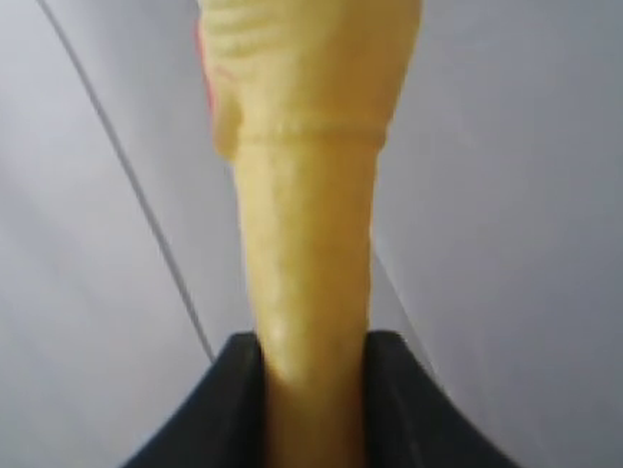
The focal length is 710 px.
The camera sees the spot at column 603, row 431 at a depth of seventeen inches.
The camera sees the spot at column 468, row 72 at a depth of fifteen inches.
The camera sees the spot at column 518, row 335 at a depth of seventeen inches.
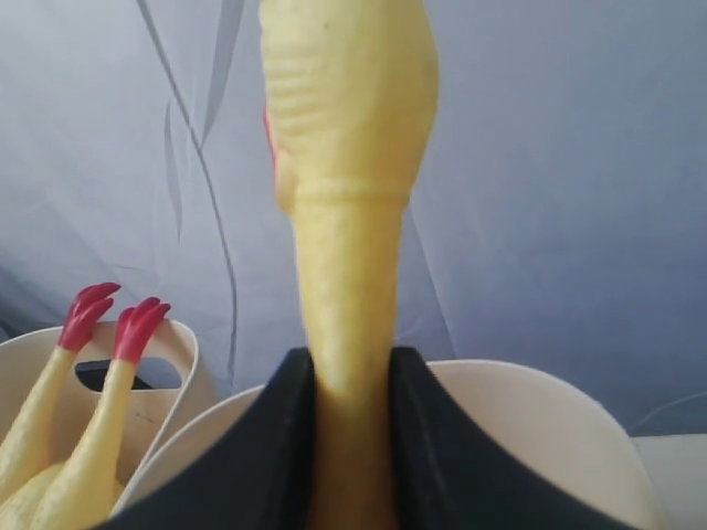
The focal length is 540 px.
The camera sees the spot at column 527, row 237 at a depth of sixteen inches.
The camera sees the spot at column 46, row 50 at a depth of sixteen inches.
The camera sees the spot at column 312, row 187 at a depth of four inches.
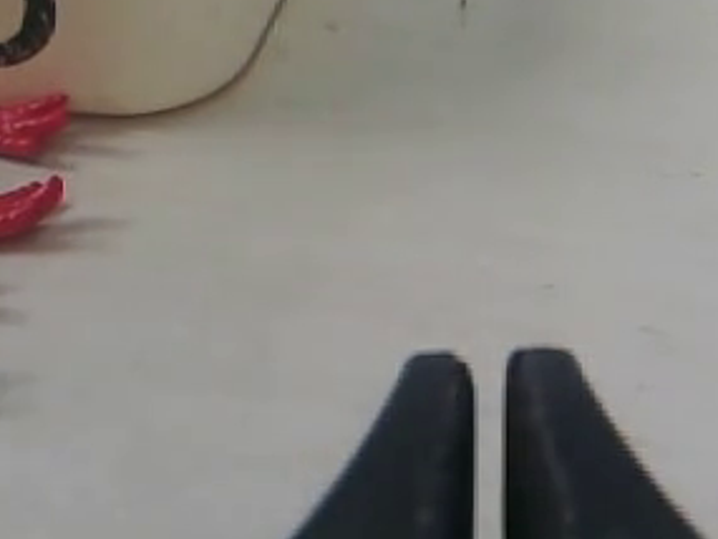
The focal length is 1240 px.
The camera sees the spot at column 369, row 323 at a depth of fifteen inches.
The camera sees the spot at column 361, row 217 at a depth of sixteen inches.
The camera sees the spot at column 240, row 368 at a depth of fifteen inches.
